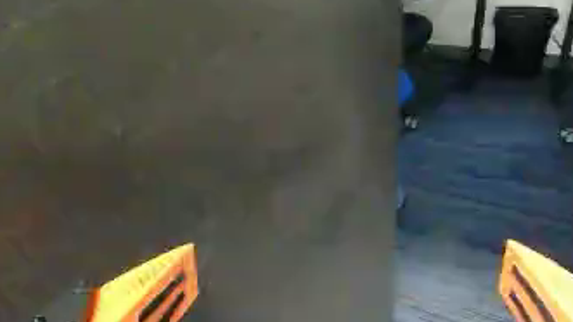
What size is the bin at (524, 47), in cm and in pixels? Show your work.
Actual size ≈ 41.9 cm
Edge pixels: (523, 75), (526, 7)
Apparent size = √((526 − 523)² + (75 − 7)²) = 68 px
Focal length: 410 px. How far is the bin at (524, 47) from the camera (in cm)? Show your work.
Depth = focal length × actual size ÷ apparent size = 410 × 41.9 ÷ 68 = 252.6 cm
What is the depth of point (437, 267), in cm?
141.4
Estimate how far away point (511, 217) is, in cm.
159.5
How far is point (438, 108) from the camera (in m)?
2.409
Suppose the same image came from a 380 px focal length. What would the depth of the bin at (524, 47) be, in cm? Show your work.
Depth = focal length × actual size ÷ apparent size = 380 × 41.9 ÷ 68 = 234.1 cm
